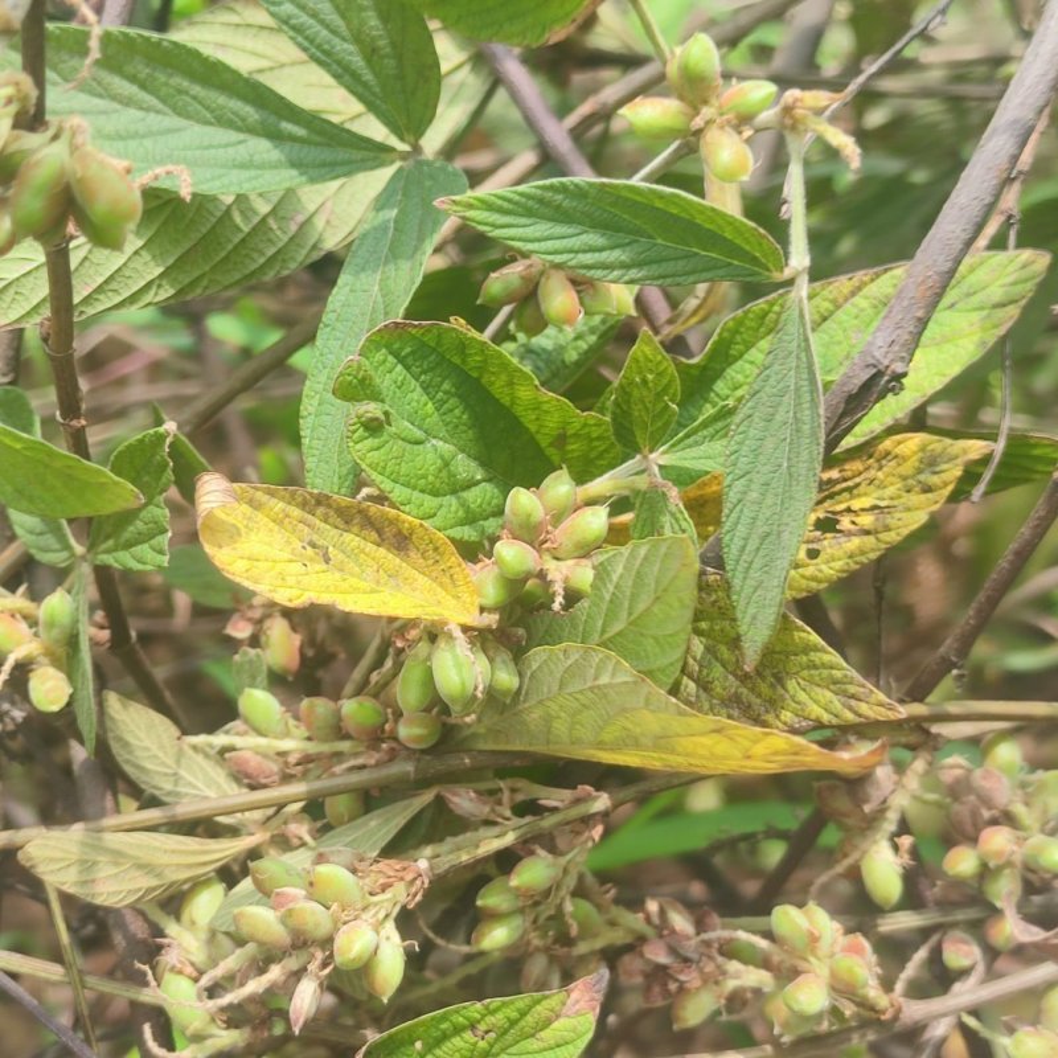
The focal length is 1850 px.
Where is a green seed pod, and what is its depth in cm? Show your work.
Pixel: (103, 199)
Edges: (83, 147), (121, 247)
Size in pixels = √((121 - 83)² + (247 - 147)²) = 107 px
True size ≈ 1.4 cm
Distance = focal length × true size / size in pixels = 1850 × 1.4 / 107 = 24.2 cm
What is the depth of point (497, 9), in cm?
29.8
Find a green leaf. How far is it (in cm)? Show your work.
Pixel: (634, 724)
Edges: (483, 716), (876, 763)
Size in pixels = √((876 - 483)² + (763 - 716)²) = 396 px
True size ≈ 5.7 cm
Distance = focal length × true size / size in pixels = 1850 × 5.7 / 396 = 26.6 cm
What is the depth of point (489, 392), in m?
0.288
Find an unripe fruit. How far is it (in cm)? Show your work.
Pixel: (452, 672)
Edges: (445, 632), (460, 712)
Size in pixels = √((460 - 445)² + (712 - 632)²) = 81 px
True size ≈ 1.2 cm
Distance = focal length × true size / size in pixels = 1850 × 1.2 / 81 = 27.4 cm
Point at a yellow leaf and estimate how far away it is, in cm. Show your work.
Pixel: (331, 553)
Edges: (199, 513), (476, 593)
Size in pixels = √((476 - 199)² + (593 - 513)²) = 288 px
True size ≈ 4.2 cm
Distance = focal length × true size / size in pixels = 1850 × 4.2 / 288 = 27.0 cm
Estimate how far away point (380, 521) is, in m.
0.276
